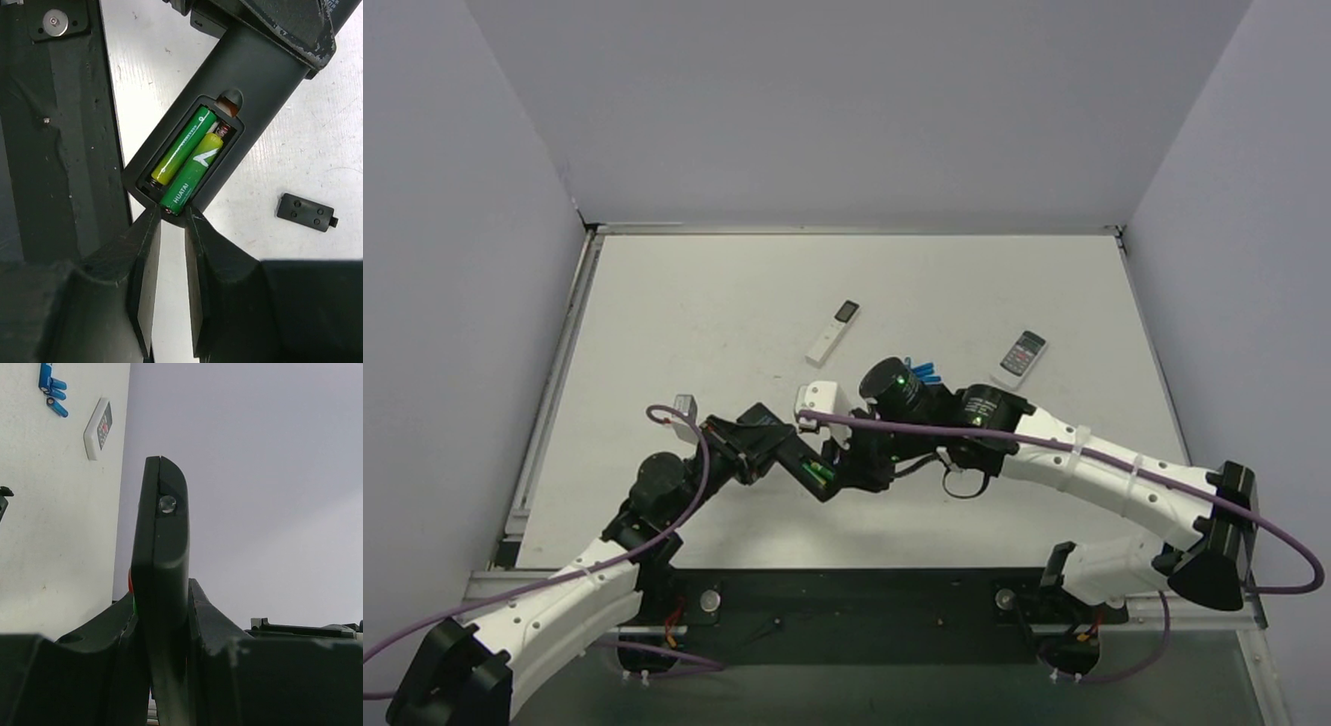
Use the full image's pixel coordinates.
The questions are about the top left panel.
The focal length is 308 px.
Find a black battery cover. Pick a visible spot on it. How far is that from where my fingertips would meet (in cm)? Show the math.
Where the fingertips would meet: at (171, 213), depth ≈ 14.9 cm
Black battery cover: at (308, 212), depth ≈ 32.1 cm
Ahead = object depth − fingertip depth = 32.1 − 14.9 = 17.2 cm
Right of the fingertips ≈ 14.0 cm
Down from the fingertips ≈ 2.0 cm
Distance = √(ahead² + right² + down²) = √(17.2² + 14.0² + 2.0²) = 22.3 cm
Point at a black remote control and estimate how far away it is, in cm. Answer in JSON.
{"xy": [257, 67], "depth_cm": 15.0}
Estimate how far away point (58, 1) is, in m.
0.333
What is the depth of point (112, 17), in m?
0.335
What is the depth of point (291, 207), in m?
0.321
